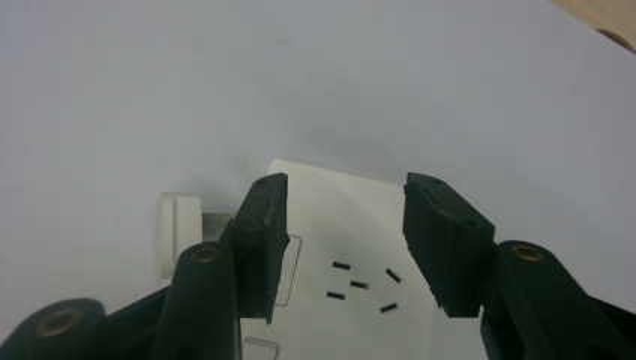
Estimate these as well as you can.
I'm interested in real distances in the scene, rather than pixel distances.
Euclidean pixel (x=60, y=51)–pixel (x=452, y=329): 10 inches
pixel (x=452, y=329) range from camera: 6 inches
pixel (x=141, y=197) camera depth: 7 inches
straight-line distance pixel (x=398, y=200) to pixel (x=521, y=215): 3 inches
